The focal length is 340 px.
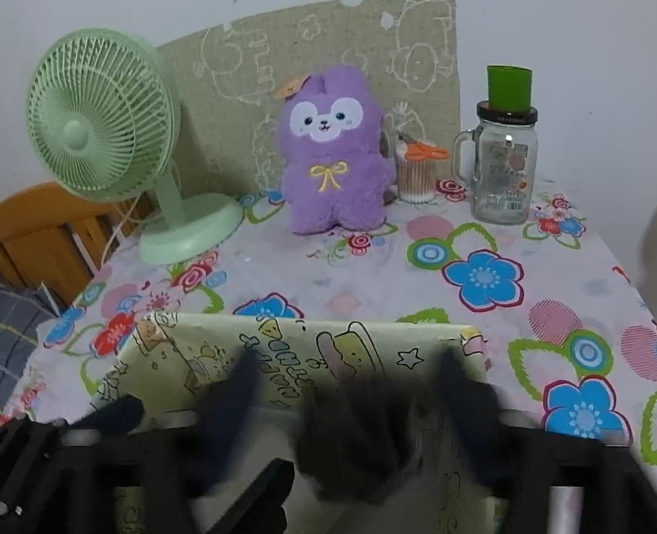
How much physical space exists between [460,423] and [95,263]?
83.6 centimetres

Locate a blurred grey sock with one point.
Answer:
(356, 440)

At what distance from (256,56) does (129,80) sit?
221 mm

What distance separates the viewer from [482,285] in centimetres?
30.3

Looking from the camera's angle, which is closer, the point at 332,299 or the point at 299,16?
the point at 332,299

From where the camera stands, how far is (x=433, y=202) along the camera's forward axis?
43.8 centimetres

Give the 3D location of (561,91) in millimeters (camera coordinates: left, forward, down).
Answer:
(-343, 373, -262)

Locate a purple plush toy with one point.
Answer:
[334,156]

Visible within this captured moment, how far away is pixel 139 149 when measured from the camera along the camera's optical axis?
306 mm

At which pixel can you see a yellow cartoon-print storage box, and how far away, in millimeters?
(295,346), 176 millimeters

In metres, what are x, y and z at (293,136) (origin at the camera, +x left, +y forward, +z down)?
(0.044, 0.397, -0.160)

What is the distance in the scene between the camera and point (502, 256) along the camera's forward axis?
0.330m

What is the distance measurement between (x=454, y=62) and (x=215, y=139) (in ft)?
1.252

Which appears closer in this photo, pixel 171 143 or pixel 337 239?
pixel 171 143

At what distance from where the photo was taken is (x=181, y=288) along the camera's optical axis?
0.376 metres

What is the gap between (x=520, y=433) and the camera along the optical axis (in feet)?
0.220

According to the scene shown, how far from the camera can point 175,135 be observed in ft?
1.067

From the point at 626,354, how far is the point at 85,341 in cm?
55.5

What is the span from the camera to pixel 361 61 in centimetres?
40.8

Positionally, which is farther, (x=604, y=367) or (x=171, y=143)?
(x=171, y=143)
